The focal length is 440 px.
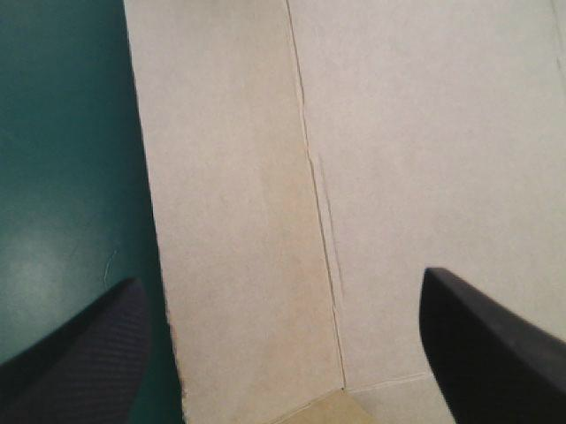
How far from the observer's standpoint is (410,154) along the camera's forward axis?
28.4 centimetres

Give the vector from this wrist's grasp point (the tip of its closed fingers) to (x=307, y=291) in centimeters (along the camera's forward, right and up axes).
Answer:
(15.1, 1.6, -3.2)

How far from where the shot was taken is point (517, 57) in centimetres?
29.8

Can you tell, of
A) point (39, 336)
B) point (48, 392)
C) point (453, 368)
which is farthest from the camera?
point (39, 336)

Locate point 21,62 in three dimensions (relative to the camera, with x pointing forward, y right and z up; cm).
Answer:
(26.2, -15.3, 7.6)

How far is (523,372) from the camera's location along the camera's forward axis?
0.239 feet

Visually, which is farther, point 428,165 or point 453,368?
point 428,165

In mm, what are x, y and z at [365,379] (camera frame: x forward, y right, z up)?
(272, 53, -117)

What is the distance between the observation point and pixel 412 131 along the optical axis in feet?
0.94

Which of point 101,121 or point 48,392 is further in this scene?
point 101,121

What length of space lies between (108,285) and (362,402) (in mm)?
169

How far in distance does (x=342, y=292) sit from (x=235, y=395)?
0.282 ft

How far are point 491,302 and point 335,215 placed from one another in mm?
180

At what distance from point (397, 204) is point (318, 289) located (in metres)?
0.07

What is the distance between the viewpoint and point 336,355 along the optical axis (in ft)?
0.89

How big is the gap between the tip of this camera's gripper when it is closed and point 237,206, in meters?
0.15

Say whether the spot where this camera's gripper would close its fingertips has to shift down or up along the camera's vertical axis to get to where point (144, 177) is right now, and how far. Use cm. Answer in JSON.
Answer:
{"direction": "up", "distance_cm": 3.9}

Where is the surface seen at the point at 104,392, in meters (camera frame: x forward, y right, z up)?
(0.093, -0.037, -0.043)

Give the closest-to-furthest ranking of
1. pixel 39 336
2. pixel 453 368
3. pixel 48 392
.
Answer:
pixel 48 392 → pixel 453 368 → pixel 39 336

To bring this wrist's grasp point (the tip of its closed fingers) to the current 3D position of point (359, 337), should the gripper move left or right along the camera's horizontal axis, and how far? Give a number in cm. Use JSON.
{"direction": "right", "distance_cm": 4.8}

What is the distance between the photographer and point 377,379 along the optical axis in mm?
273

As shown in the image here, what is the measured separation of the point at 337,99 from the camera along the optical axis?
0.924ft

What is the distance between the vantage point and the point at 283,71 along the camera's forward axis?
0.28m

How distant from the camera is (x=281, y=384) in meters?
0.26

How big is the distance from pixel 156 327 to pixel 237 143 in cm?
12.0

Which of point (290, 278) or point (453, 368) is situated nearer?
point (453, 368)

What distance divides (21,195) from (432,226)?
250 millimetres
